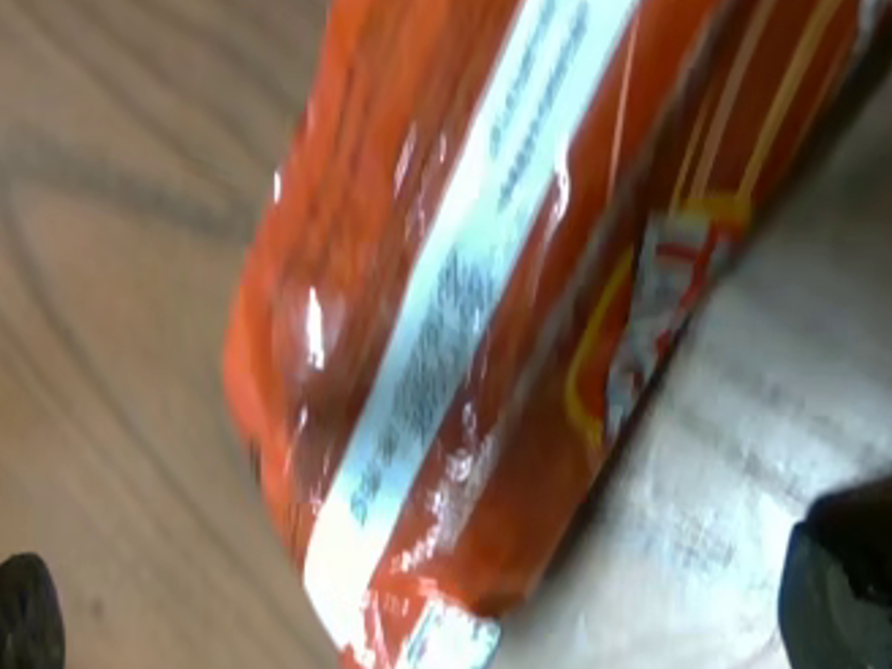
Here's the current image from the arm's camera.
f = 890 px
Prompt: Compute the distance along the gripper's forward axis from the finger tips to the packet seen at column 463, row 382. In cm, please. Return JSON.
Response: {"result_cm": 0.8}

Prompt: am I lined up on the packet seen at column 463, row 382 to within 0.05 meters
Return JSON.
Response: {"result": true}

